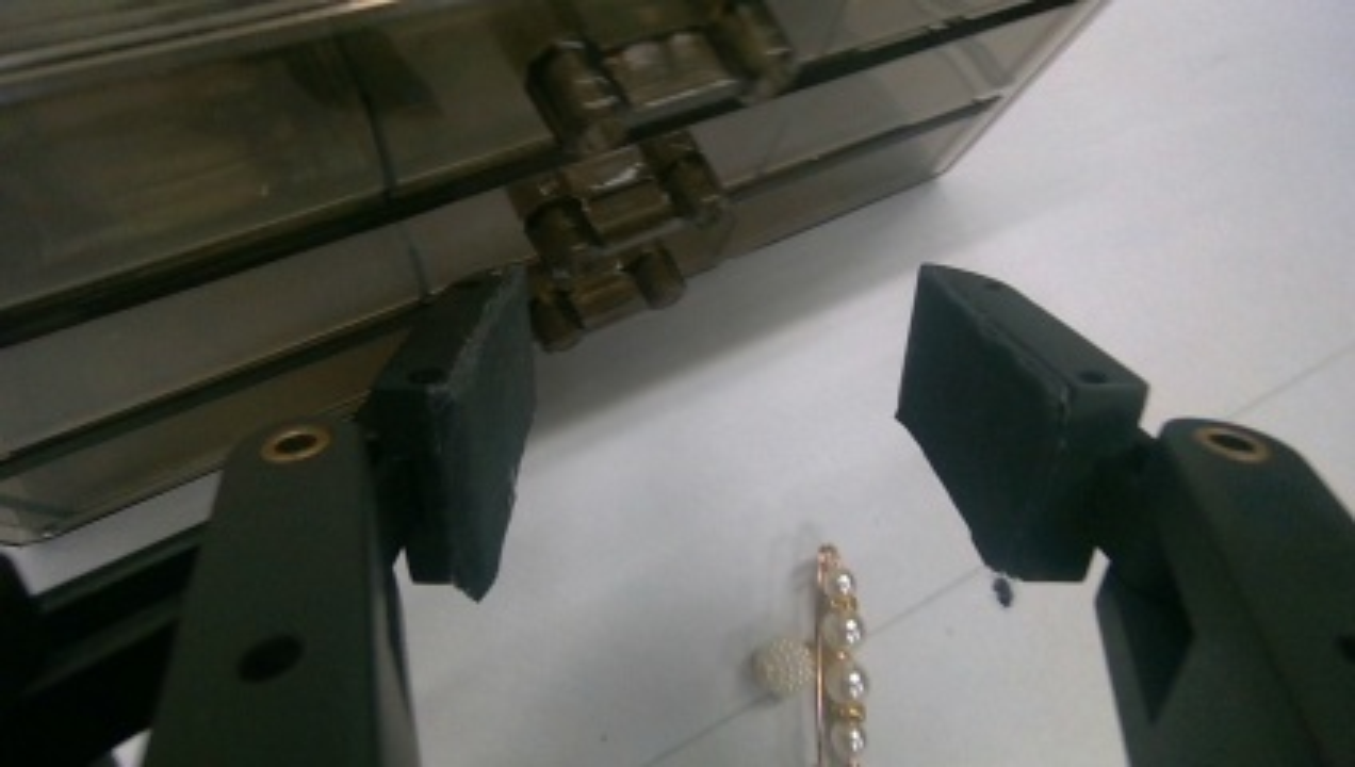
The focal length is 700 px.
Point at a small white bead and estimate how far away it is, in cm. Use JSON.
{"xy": [784, 659], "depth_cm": 14.4}
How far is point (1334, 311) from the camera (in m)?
0.22
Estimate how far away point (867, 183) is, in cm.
18.0
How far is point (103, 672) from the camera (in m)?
0.06
